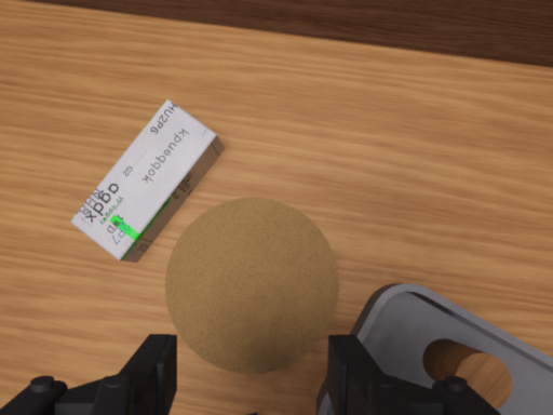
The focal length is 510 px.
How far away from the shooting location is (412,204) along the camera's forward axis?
29.1 cm

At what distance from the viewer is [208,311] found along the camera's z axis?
0.930 feet

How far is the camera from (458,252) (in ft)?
0.936

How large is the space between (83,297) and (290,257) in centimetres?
12.1

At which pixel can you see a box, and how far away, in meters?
(149, 183), 0.269 meters

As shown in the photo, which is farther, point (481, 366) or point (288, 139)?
point (288, 139)

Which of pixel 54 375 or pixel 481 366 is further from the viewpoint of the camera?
pixel 54 375

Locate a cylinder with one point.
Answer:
[470, 367]

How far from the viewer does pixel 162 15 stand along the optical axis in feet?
3.876

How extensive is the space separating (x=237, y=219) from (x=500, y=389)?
0.513 feet

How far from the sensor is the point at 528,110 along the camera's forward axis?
11.63 inches

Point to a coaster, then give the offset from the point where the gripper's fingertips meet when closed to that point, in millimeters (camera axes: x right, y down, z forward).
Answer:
(252, 285), offset (-7, 0, 141)

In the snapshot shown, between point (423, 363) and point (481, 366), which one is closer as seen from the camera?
point (481, 366)

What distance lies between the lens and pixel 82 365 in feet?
0.940

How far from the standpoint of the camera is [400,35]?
1.145 m

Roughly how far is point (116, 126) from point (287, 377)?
17.8 cm

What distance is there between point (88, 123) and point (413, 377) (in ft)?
0.784

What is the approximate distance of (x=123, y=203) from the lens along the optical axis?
268 millimetres

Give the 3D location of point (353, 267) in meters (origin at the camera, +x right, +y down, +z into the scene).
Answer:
(0.044, 0.034, 0.287)

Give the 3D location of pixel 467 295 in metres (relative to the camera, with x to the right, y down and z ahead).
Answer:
(0.106, 0.049, 0.282)
